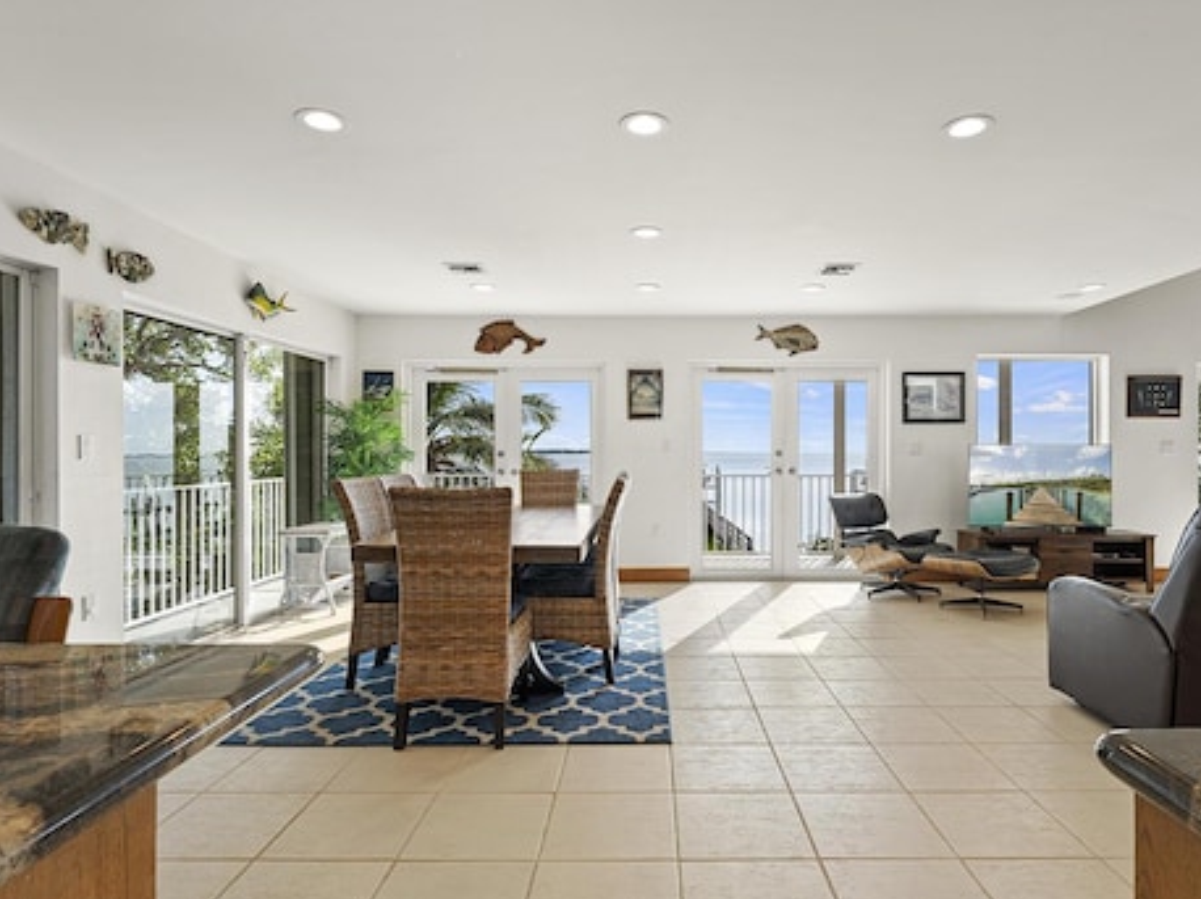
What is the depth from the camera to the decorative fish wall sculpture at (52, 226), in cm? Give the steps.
Opposite edges: (15, 215), (89, 237)
True span across the line of sight: about 32.2 cm
Span in pixels = sqrt((89 - 15)^2 + (237 - 215)^2) = 77 px
Focal length: about 760 px
Distance = focal length * true span / span in pixels = 760 * 32.2 / 77 = 317.8 cm
